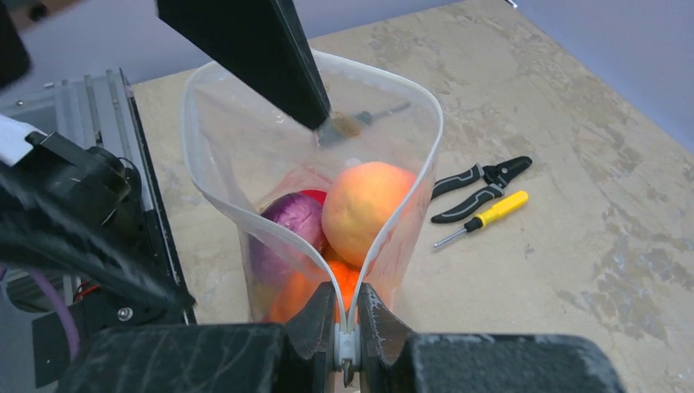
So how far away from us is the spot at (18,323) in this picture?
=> It's roughly 341 millimeters from the lens.
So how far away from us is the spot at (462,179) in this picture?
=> It's roughly 457 millimeters from the lens.
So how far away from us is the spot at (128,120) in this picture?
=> It's roughly 484 millimeters from the lens.
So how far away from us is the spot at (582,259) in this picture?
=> It's roughly 419 millimeters from the lens.
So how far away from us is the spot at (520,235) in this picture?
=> It's roughly 431 millimeters from the lens.
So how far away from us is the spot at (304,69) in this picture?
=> It's roughly 121 millimeters from the lens.
